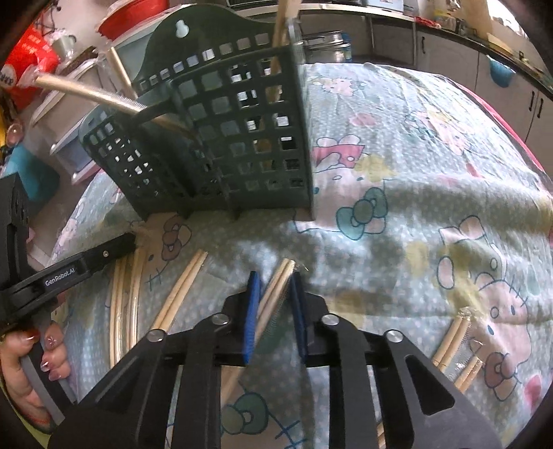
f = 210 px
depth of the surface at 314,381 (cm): 8
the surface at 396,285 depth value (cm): 10
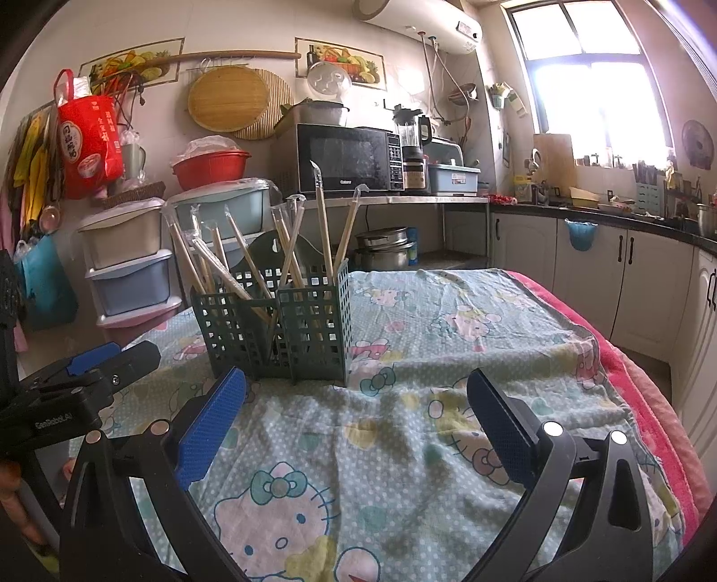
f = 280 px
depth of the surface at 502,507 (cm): 12
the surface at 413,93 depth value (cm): 141
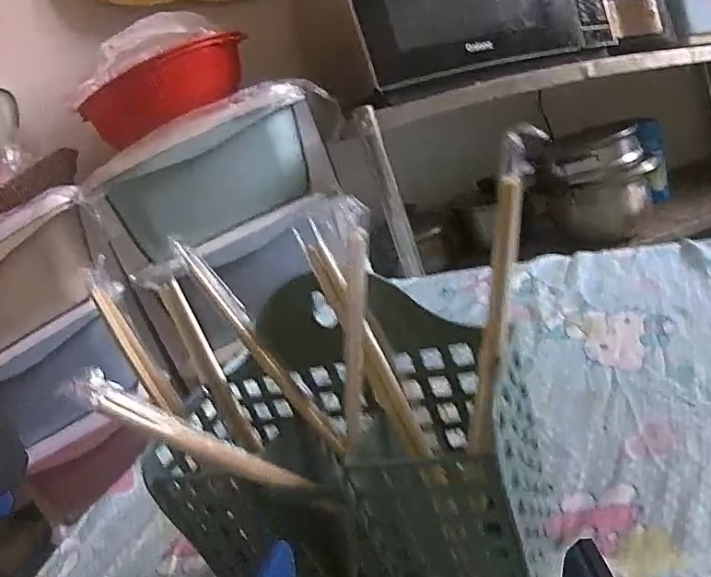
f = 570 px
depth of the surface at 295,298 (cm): 27
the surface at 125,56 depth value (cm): 80
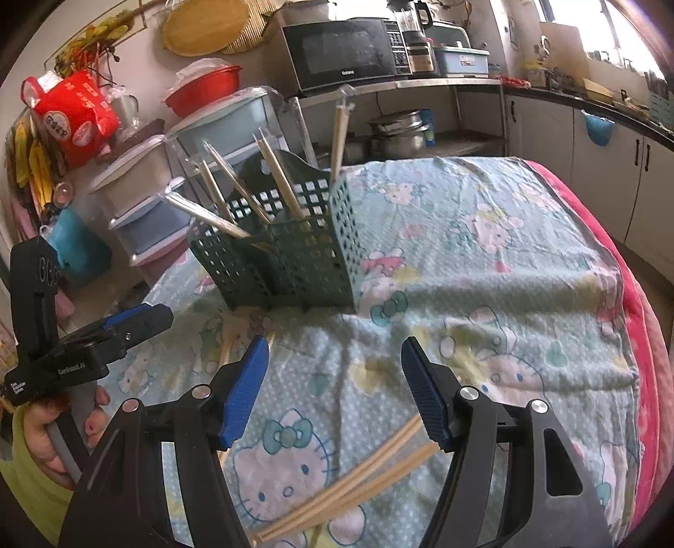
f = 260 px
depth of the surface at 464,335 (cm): 20
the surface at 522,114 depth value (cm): 89
